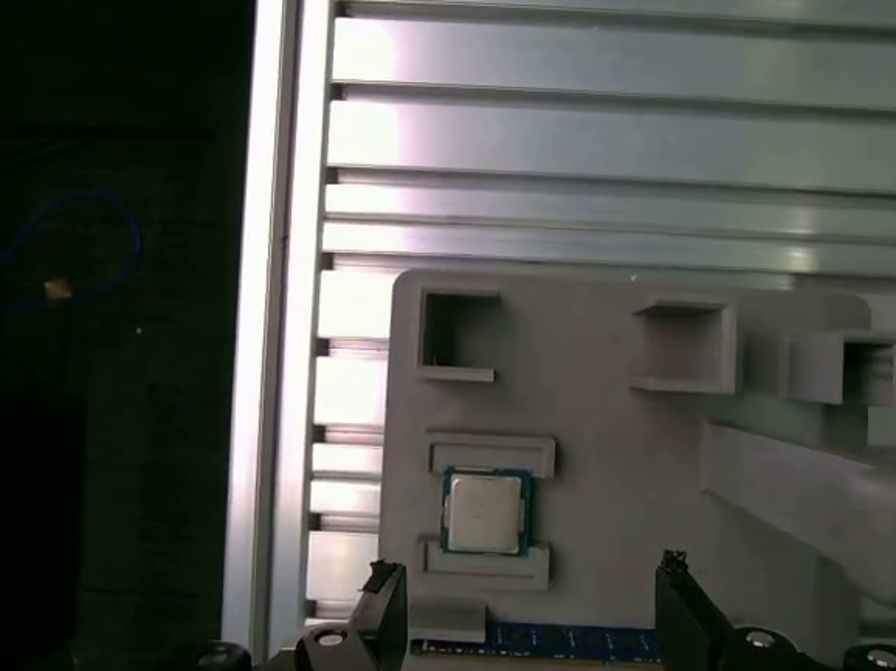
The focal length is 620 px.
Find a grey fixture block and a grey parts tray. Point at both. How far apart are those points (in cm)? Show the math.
Grey fixture block: at (450, 450), depth ~ 26.2 cm
Grey parts tray: at (580, 383), depth ~ 27.2 cm
Difference across the image ~ 6.3 cm
Depth difference = 27.2 - 26.2 = 1.0 cm
Total distance = sqrt(difference across the image**2 + depth difference**2) = sqrt(6.3**2 + 1.0**2) = 6.4 cm
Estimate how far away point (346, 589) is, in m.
0.28
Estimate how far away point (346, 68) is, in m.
0.28
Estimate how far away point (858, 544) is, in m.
0.14
